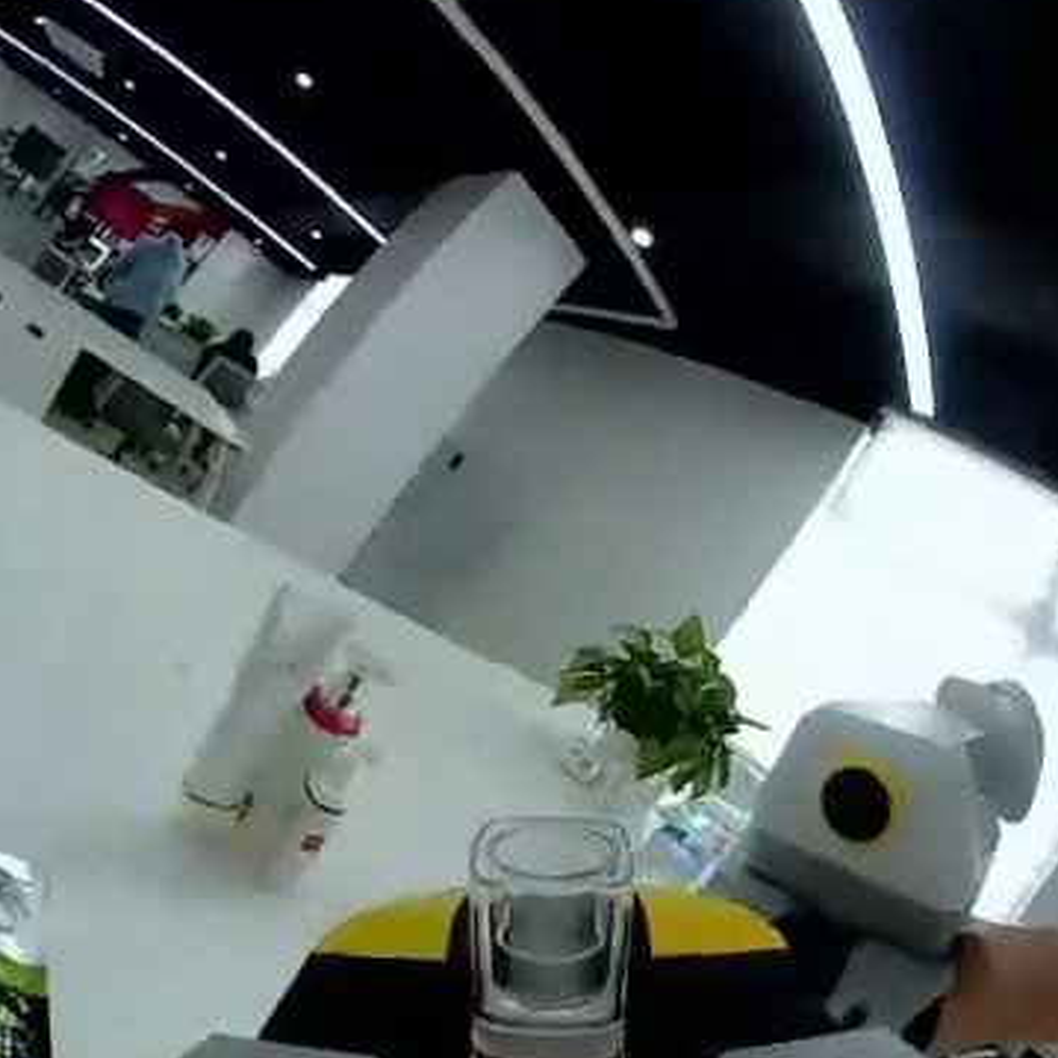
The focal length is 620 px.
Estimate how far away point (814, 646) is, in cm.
239.1
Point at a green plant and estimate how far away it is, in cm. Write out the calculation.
Location: (652, 685)
Endpoints: (609, 645), (730, 749)
Apparent span = √((730 − 609)² + (749 − 645)²) = 160 px
Real span ≈ 30.8 cm
Depth = focal length × real span / apparent span = 620 × 30.8 / 160 = 119.3 cm
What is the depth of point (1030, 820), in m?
1.70
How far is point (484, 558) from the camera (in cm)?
336.7
